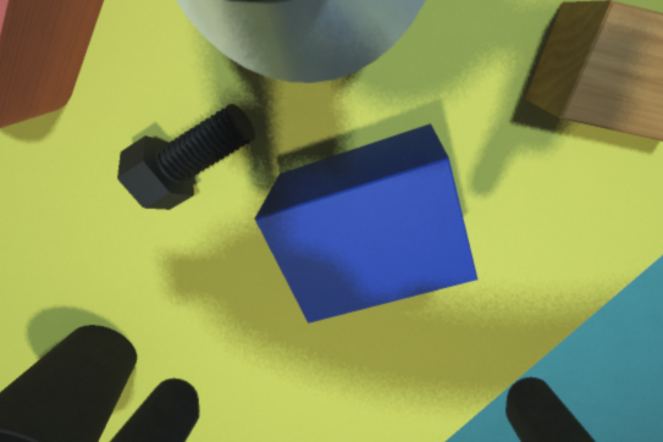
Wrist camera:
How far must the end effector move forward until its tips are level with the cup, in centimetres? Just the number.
8.5
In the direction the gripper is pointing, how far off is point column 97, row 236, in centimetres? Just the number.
13.7
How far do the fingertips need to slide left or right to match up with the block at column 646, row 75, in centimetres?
11.1 to the right
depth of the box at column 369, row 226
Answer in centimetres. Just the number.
17.7
